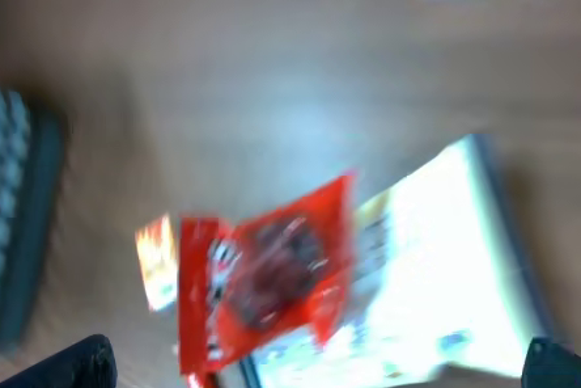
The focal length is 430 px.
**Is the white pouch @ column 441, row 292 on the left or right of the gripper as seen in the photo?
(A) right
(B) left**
A

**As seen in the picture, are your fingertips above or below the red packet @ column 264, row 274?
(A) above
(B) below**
B

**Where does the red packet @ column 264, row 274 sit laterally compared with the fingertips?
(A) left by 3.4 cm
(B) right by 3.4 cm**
A

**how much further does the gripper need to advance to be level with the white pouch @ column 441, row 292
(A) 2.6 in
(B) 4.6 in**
B

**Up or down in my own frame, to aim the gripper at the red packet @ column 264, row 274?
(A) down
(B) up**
A

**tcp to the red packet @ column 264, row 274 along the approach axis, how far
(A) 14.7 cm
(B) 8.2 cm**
A

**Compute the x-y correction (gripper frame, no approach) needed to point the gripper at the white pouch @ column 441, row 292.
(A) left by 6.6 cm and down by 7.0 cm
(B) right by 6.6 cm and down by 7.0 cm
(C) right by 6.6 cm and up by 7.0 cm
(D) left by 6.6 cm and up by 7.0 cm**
B

